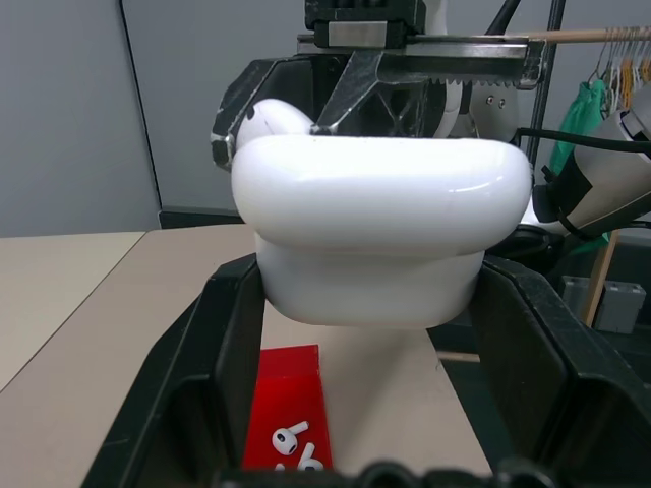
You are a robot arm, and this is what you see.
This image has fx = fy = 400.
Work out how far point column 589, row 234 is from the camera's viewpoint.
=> about 12.5 inches
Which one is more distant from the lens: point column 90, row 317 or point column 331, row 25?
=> point column 90, row 317
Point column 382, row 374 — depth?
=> about 13.3 inches
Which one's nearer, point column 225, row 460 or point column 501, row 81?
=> point column 225, row 460
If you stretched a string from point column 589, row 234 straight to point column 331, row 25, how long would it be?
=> about 11.6 inches
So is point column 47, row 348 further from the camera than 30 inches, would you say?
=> no
